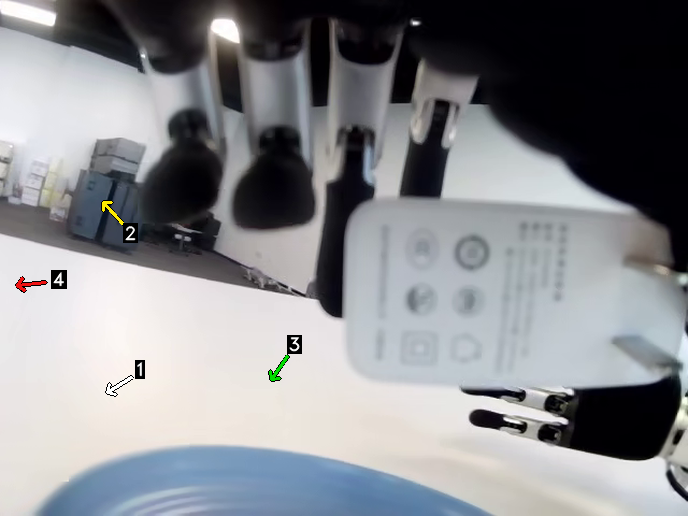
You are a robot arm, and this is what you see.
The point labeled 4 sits 31 cm from the camera.
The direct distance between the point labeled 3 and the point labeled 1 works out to 15 cm.
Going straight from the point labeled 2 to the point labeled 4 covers 466 cm.
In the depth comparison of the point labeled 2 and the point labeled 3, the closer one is the point labeled 3.
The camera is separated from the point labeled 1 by 21 cm.
